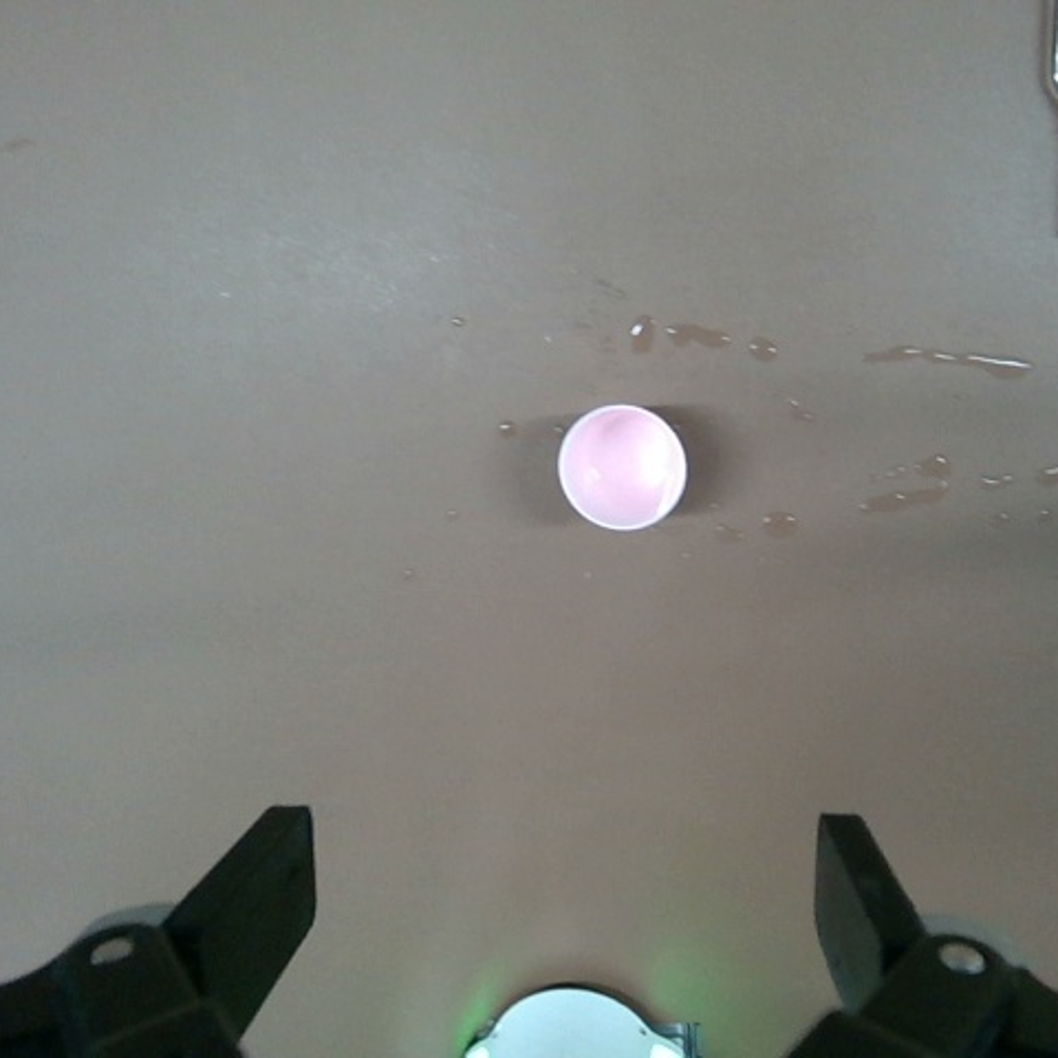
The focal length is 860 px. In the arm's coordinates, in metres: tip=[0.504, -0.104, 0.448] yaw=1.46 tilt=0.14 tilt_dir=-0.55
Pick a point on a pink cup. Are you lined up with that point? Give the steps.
Pink cup: pixel (622, 468)
Going straight down, the gripper lands at: (641, 509)
Error right in the image ≈ -0.013 m
Error up in the image ≈ 0.023 m
Image right, in the arm's axes = (cos(yaw), sin(yaw)) = (cos(1.46), sin(1.46)) = (0.111, 0.994)
Image up, in the arm's axes = (-sin(yaw), cos(yaw)) = (-0.994, 0.111)
Move = error right · image right + error up · image up = -0.013 · (0.111, 0.994) + 0.023 · (-0.994, 0.111) = (-0.024, -0.010) m
New position = tip + move = (0.504, -0.104) + (-0.024, -0.010) = (0.480, -0.114) m
Distance to move = √((-0.024)² + (-0.010)²) = 0.026 m
Lined up (within 0.02 m)? 0.026 ≥ 0.02, so no
